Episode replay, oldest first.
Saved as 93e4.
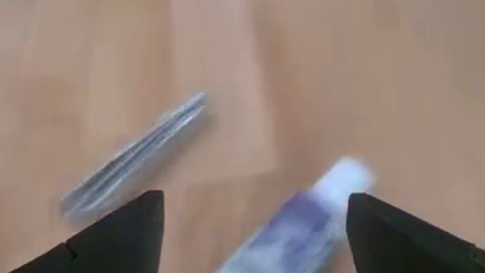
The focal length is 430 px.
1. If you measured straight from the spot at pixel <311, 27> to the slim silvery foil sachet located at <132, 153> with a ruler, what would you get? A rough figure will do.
around 11 cm
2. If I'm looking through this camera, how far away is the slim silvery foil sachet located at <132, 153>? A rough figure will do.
around 19 cm
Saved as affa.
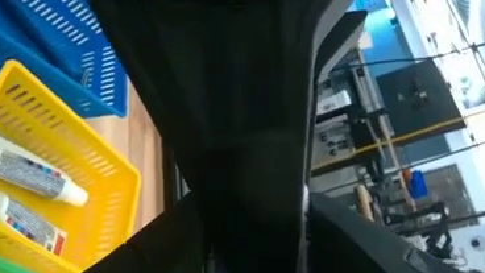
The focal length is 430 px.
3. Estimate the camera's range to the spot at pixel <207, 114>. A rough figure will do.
around 9 cm
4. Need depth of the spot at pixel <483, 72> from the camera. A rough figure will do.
around 347 cm
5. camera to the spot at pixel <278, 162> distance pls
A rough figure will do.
around 8 cm
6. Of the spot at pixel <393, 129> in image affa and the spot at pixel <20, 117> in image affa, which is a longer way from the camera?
the spot at pixel <393, 129> in image affa
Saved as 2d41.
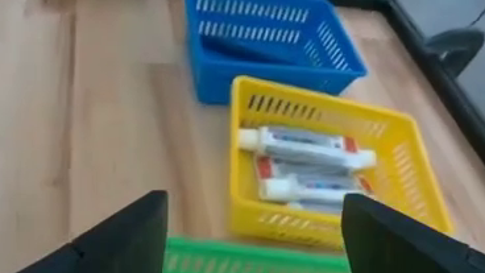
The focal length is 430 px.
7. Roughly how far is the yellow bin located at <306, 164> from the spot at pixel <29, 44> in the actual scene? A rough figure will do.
around 25 cm
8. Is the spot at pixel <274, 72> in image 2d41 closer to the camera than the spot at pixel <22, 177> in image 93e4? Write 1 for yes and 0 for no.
0
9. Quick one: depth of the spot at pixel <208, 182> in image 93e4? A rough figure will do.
around 19 cm
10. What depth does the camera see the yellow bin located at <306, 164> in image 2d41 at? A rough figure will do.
around 34 cm
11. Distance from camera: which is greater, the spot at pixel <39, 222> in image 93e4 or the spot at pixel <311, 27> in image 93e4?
the spot at pixel <311, 27> in image 93e4
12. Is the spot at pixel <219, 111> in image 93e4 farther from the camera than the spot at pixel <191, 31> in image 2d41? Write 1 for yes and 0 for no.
0
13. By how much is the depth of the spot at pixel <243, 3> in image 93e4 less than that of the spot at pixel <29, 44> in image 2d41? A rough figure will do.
11 cm
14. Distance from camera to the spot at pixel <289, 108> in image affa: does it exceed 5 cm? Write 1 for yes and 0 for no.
1
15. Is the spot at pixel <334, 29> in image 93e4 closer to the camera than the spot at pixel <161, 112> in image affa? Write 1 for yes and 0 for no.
0
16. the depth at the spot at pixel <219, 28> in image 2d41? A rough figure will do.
around 43 cm
